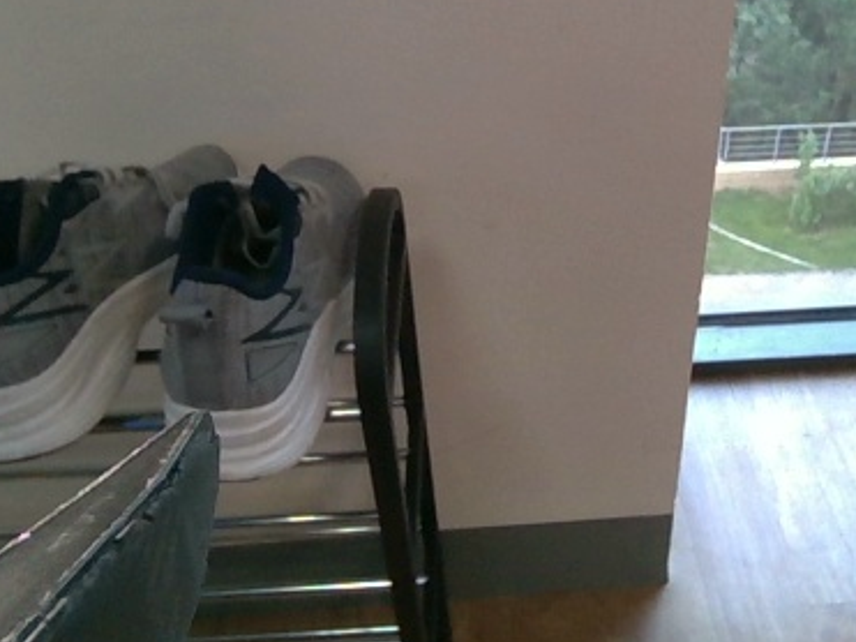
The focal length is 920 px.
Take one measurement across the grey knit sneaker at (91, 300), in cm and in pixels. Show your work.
Actual size ≈ 12.4 cm
Edge pixels: (51, 179), (121, 387)
Size in pixels = √((121 - 51)² + (387 - 179)²) = 219 px
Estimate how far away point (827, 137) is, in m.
1.144
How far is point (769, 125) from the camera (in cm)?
112.8
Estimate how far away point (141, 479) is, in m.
0.085
